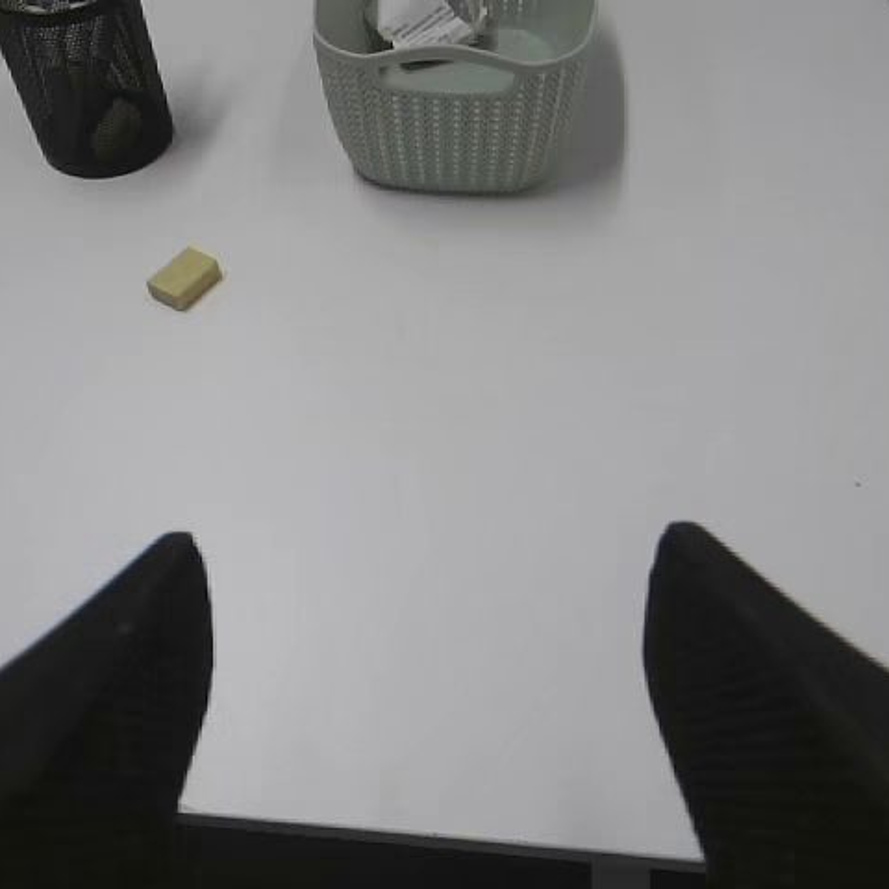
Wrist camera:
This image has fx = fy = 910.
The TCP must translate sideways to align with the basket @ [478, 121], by 31mm to the right.
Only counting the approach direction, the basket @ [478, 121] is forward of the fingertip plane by 392mm.
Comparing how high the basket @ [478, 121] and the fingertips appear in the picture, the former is higher.
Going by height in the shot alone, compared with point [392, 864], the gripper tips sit higher.
